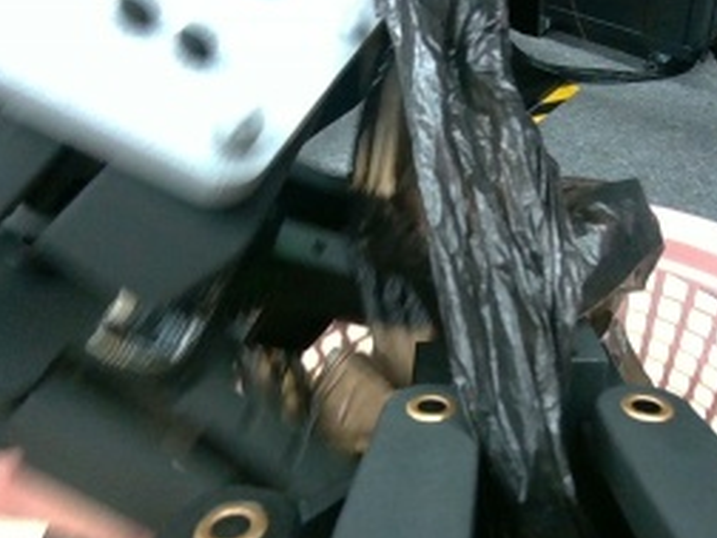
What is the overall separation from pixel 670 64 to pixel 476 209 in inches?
72.64

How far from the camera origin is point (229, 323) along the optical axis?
0.13 m

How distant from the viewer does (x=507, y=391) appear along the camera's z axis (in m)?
0.07

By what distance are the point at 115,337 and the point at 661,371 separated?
21.1 centimetres

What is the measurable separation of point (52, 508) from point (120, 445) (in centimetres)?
2.6

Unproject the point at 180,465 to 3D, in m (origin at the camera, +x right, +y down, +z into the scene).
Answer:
(-0.030, 0.034, 0.112)

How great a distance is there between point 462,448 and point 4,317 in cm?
7.9

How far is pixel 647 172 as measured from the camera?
141.8cm

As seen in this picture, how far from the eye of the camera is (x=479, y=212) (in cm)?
7.8

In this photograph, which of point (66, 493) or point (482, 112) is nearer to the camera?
point (482, 112)

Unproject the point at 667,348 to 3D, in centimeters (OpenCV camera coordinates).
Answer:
(12.2, 3.2, 23.0)

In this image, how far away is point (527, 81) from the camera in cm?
174.2

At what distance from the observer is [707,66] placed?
5.277 ft

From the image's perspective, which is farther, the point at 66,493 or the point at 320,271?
the point at 320,271

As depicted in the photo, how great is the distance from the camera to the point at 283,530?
0.06 m

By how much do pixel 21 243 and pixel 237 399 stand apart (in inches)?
1.74

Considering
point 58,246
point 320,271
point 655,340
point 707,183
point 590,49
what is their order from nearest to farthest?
point 58,246 → point 320,271 → point 655,340 → point 707,183 → point 590,49

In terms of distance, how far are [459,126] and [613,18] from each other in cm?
182.3

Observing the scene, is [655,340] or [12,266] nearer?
[12,266]

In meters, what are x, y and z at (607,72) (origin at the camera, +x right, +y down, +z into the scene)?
(0.708, -0.560, 1.673)

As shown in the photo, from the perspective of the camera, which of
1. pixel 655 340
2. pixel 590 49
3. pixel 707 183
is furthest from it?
pixel 590 49

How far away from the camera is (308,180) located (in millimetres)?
151

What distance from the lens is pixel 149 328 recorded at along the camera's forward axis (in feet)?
0.36
